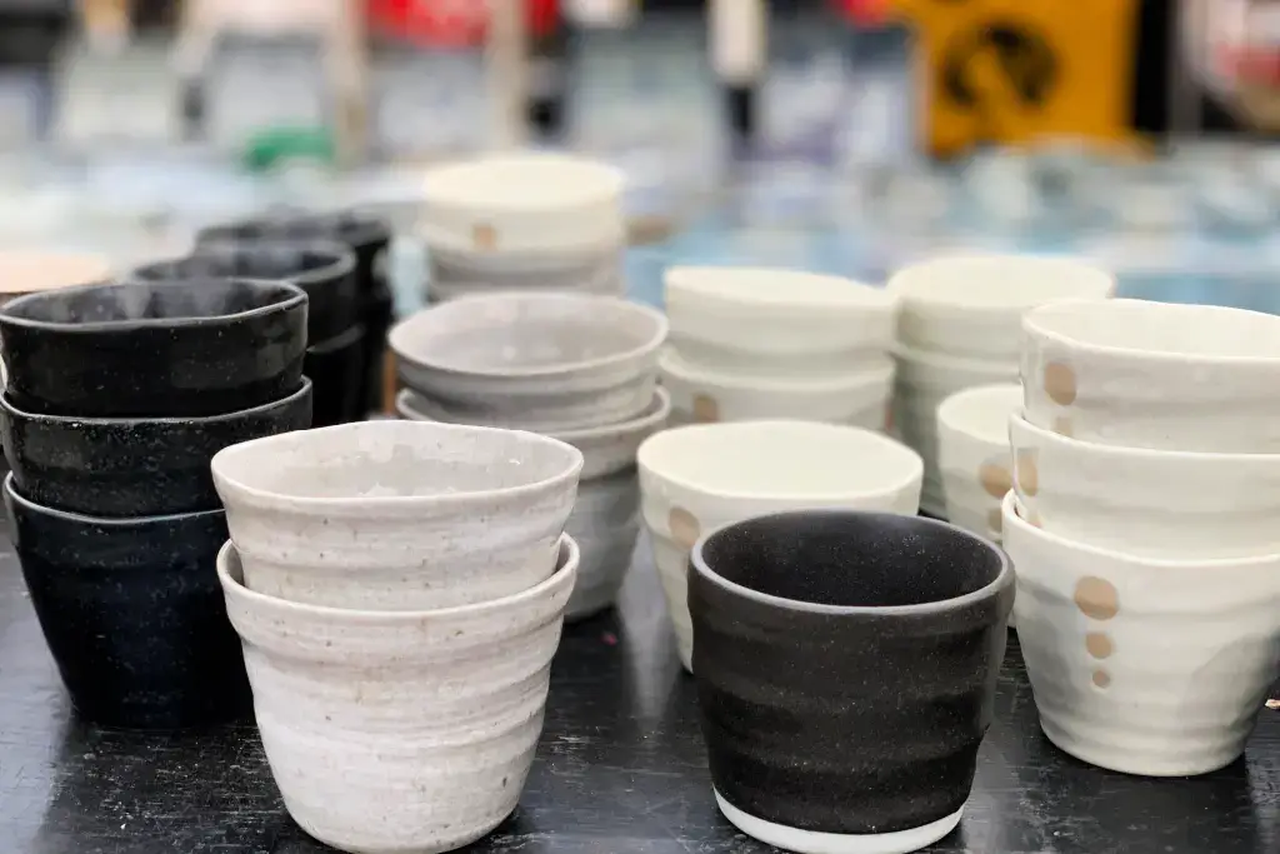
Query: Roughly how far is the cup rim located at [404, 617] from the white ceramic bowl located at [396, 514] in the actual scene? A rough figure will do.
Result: approximately 3 centimetres
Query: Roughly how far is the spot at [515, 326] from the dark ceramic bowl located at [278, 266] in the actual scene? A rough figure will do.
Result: approximately 9 centimetres
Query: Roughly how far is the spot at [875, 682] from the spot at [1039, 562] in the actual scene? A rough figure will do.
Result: approximately 9 centimetres
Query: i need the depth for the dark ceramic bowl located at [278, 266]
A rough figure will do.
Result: approximately 84 centimetres
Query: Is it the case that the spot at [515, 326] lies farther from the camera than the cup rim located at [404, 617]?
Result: yes
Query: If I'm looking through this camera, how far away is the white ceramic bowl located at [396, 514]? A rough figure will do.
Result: approximately 58 centimetres
